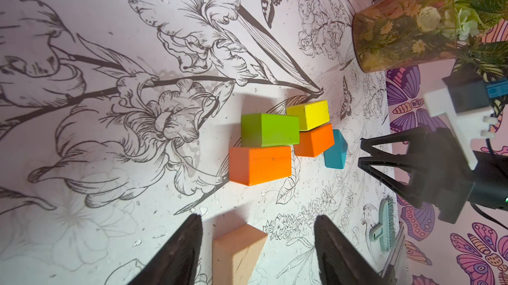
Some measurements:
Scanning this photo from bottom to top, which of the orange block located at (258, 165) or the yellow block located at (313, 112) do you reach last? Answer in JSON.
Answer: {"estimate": "the yellow block"}
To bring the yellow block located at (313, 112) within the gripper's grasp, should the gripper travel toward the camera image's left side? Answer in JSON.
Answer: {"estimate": "no"}
